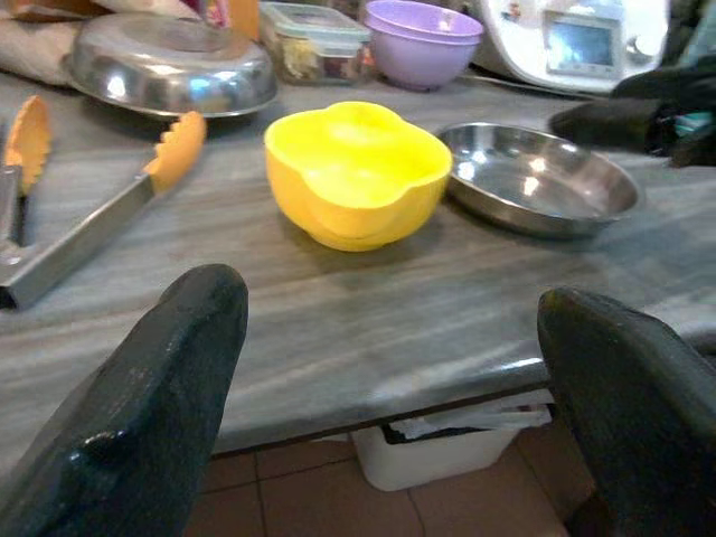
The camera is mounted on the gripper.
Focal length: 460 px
Find the depth of the yellow bowl. In cm, please. A rough figure will do. Answer in JSON.

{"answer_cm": 30}

Is the yellow bowl's width under 20 centimetres? Answer in JSON.

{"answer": true}

